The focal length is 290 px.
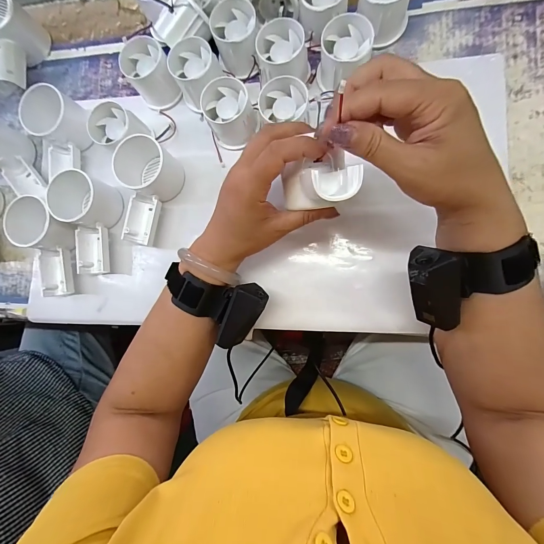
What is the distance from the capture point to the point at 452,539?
0.570 ft

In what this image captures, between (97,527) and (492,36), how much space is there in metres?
0.555

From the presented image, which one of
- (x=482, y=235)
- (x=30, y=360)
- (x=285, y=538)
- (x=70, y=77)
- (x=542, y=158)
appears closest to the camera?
(x=285, y=538)

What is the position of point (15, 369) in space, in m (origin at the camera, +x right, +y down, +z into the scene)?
(-0.467, 0.177, 0.527)

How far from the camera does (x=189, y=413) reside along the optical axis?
53.4cm

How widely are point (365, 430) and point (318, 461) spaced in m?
0.050

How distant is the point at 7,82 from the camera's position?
0.369 m

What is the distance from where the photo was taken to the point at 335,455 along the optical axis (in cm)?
21.8

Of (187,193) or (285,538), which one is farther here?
(187,193)

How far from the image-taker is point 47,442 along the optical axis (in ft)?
1.574

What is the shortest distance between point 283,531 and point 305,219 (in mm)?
222

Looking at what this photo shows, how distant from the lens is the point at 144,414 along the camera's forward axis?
0.295 m

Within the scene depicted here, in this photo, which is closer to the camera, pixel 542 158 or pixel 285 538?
pixel 285 538

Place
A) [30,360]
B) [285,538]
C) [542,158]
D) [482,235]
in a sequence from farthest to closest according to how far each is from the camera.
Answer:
1. [30,360]
2. [542,158]
3. [482,235]
4. [285,538]

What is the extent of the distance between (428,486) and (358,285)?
177 millimetres

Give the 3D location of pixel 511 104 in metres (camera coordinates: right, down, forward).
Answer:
(0.247, -0.173, 0.299)

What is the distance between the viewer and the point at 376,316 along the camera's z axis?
1.019 ft

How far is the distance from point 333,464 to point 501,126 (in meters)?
0.360

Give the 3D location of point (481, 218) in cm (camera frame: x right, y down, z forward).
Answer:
(14.2, -3.6, 19.8)

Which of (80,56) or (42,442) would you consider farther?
(42,442)

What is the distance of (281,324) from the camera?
315 mm

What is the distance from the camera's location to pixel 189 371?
12.19 inches

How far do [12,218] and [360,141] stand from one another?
384 millimetres
